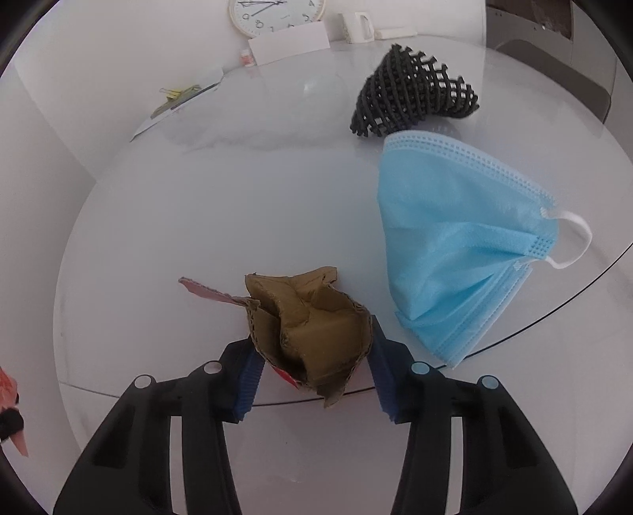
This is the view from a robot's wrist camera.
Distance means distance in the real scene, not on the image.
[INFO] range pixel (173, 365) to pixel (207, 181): 18 cm
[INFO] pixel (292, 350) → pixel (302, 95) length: 34 cm
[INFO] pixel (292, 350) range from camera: 9 cm
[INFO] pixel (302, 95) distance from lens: 29 cm
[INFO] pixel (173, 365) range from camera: 14 cm
